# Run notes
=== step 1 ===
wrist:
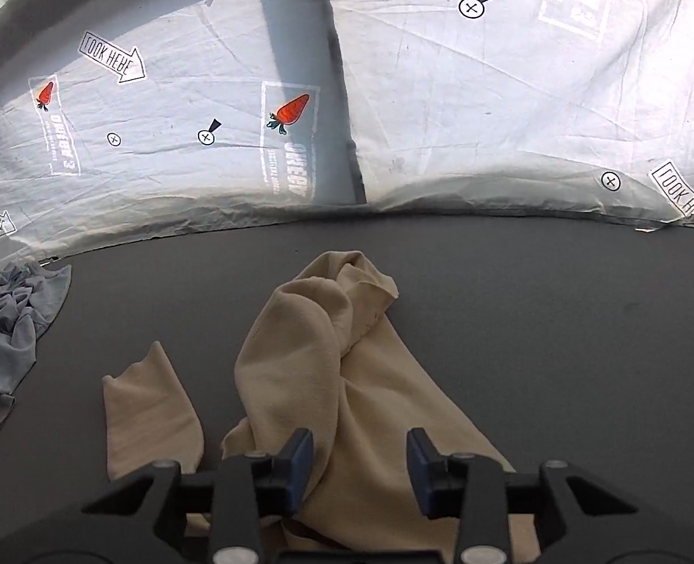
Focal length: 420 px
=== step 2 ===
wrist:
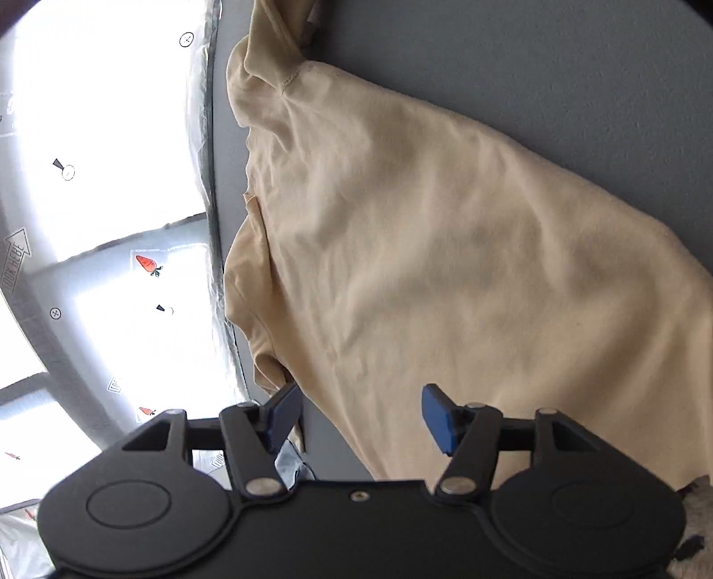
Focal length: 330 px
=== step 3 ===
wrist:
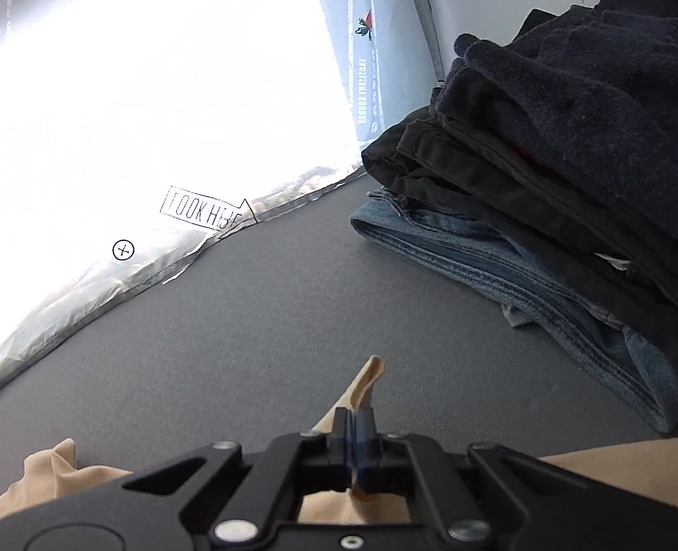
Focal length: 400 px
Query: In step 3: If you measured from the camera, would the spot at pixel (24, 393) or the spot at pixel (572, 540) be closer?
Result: The spot at pixel (572, 540)
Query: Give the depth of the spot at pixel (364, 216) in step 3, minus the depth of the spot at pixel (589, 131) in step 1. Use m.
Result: -0.106 m
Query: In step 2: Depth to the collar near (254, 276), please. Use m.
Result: About 0.391 m
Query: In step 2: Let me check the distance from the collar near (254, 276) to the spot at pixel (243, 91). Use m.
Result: About 0.219 m
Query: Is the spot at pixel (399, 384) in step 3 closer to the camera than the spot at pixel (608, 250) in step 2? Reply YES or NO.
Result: NO
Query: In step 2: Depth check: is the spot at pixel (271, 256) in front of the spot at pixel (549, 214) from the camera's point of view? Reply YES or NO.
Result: NO
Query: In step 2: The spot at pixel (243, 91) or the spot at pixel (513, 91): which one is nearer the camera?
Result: The spot at pixel (513, 91)
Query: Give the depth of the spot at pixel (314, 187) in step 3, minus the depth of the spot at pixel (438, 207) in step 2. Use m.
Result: 0.335 m
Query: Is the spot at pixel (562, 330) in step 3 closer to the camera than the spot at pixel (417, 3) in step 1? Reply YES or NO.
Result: YES
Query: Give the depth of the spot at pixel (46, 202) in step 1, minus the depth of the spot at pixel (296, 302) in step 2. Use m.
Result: 0.358 m
